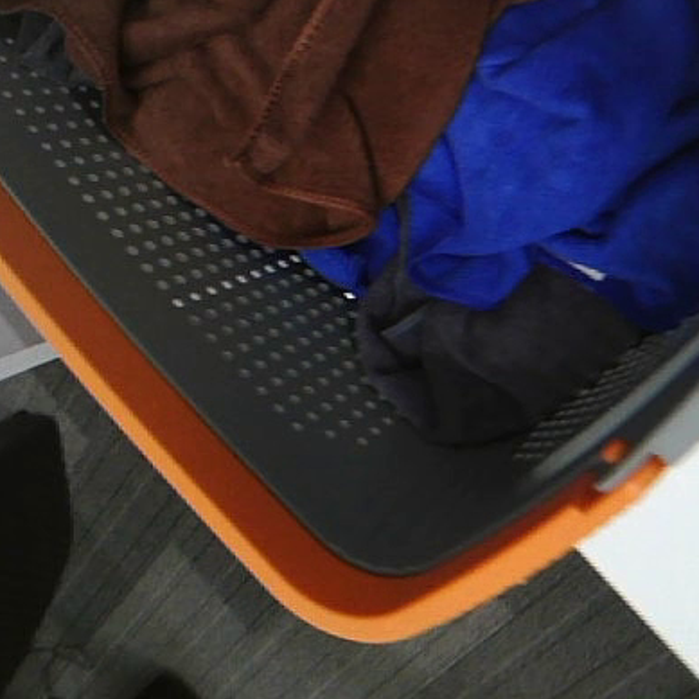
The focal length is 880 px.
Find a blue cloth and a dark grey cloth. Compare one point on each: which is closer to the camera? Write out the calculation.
Blue cloth: at (606, 157), depth ≈ 33.1 cm
Dark grey cloth: at (498, 362), depth ≈ 37.9 cm
Depths: 33.1 < 37.9
Closer: blue cloth
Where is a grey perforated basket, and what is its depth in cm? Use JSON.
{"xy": [175, 300], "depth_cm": 38.2}
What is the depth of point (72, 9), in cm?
38.7
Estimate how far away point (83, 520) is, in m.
1.72
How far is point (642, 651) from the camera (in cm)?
119.4
